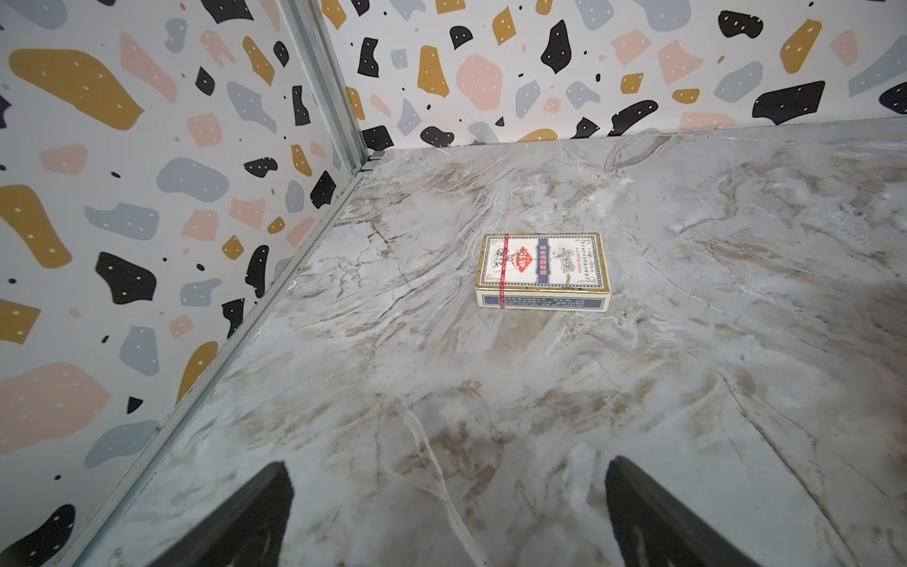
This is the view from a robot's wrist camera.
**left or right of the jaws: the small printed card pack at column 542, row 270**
It's right for the small printed card pack at column 542, row 270.

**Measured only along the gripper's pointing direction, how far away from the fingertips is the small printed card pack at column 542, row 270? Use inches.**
Roughly 5.7 inches.

